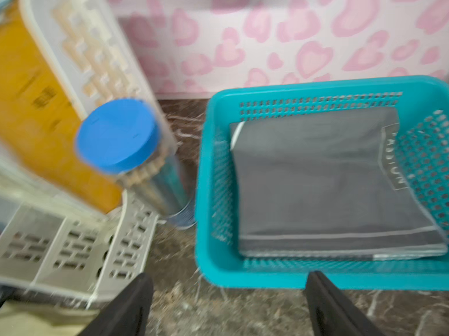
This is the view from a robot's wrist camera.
Query: What is the forward (approach-axis) distance from the jaw tips to the grey cloth at pixel (328, 202)? Use m. A rough figure will do.
Result: About 0.17 m.
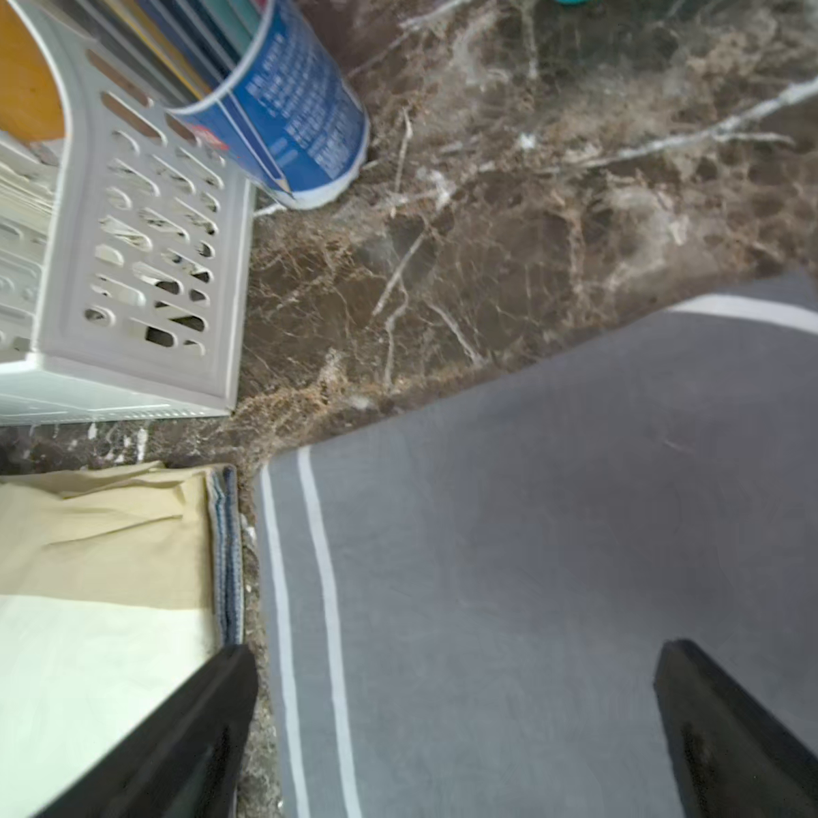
Query: What is the forward (approach-axis) distance from the jaw tips to the grey cloth at pixel (667, 487)? Use m. A rough figure will do.
Result: About 0.07 m.
